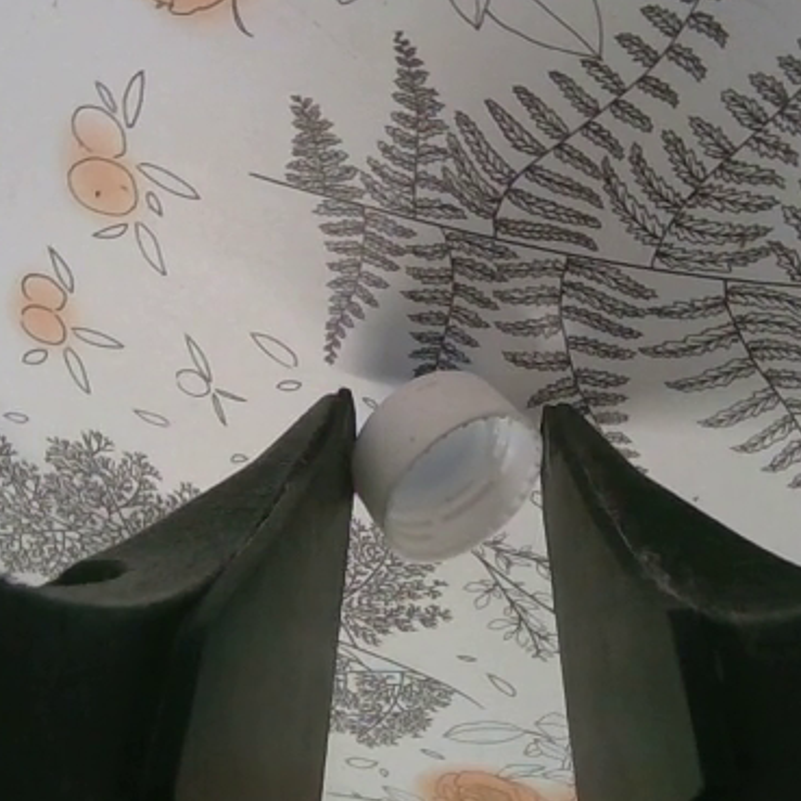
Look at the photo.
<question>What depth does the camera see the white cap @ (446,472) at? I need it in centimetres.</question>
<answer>around 13.5 centimeters</answer>
